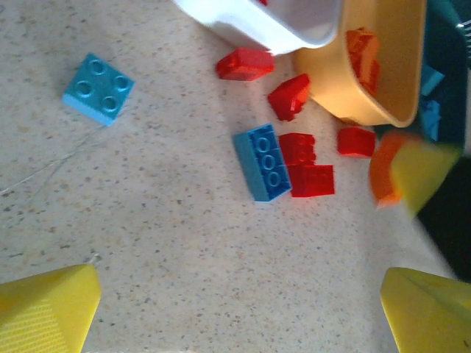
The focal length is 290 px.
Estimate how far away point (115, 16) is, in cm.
20.1
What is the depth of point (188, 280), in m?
0.225
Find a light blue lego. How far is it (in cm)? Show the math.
Position in the image: (98, 88)
Edges: (85, 114), (113, 67)
Size in pixels = √((113 − 85)² + (114 − 67)²) = 55 px
Physical size ≈ 3.5 cm
Distance = focal length × physical size / size in pixels = 290 × 3.5 / 55 = 18.5 cm
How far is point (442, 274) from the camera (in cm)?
52.4
